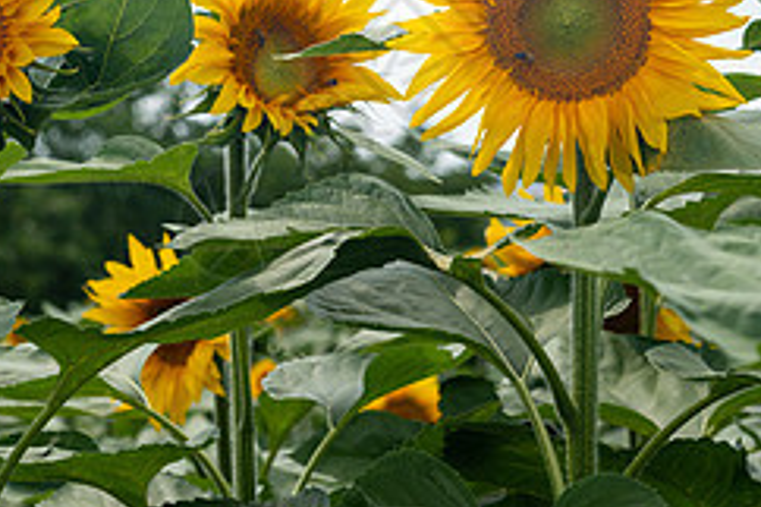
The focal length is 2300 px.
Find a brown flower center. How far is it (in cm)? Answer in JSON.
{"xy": [570, 20], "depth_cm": 155.8}
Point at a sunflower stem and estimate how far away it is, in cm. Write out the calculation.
Position in the image: (240, 338)
Edge pixels: (237, 133), (243, 499)
Size in pixels = sqrt((243 - 237)^2 + (499 - 133)^2) = 366 px
Real size ≈ 26.9 cm
Depth = focal length * real size / size in pixels = 2300 * 26.9 / 366 = 169.0 cm
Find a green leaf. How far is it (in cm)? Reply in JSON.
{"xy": [73, 467], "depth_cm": 159.3}
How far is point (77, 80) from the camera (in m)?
1.515
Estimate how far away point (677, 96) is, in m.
1.552
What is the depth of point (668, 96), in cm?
155.5
